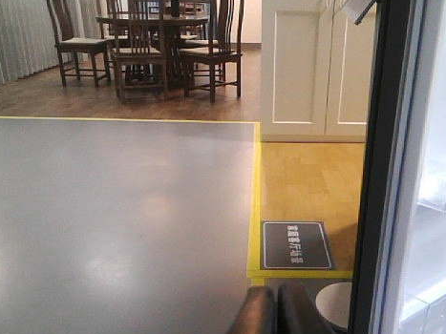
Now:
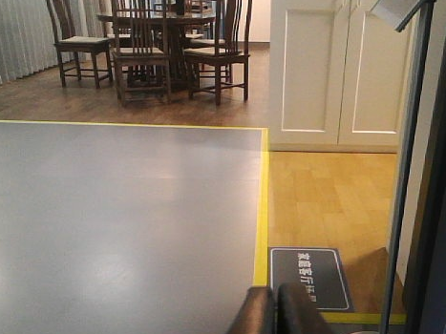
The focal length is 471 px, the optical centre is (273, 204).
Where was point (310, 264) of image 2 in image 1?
[298, 234]
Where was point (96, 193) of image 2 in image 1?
[104, 178]
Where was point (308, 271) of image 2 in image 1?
[296, 239]
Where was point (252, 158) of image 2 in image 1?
[246, 148]
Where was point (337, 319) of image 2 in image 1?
[320, 275]
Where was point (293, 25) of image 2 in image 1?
[282, 25]
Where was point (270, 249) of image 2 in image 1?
[263, 223]
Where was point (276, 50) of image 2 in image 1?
[267, 49]
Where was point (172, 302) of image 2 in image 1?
[178, 264]
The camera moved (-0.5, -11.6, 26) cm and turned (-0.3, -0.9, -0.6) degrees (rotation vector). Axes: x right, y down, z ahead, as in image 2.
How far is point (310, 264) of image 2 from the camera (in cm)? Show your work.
Same point in image 1: (298, 234)
Lens distortion: small
Without the rotation = (298, 234) rotated by (0.3, 0.9, 0.6) degrees = (305, 232)
Disparity in y = 232 - 264 = -32 px
Pixels from centre = 232 - 204 = 28 px
Depth = (focal length * move down - pixels from centre * move ahead) / disparity = (471 * (-11.6) - 28 * 26) / (-32) = (-5463.6 - 728) / (-32) = -6191.6 / (-32) = 193.5 cm
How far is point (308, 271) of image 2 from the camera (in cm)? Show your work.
Same point in image 1: (296, 239)
Lens distortion: small
Without the rotation = (296, 239) rotated by (0.3, 0.9, 0.6) degrees = (303, 237)
Disparity in y = 237 - 271 = -34 px
Pixels from centre = 237 - 204 = 33 px
Depth = (focal length * move down - pixels from centre * move ahead) / disparity = (471 * (-11.6) - 33 * 26) / (-34) = (-5463.6 - 858) / (-34) = -6321.6 / (-34) = 185.9 cm
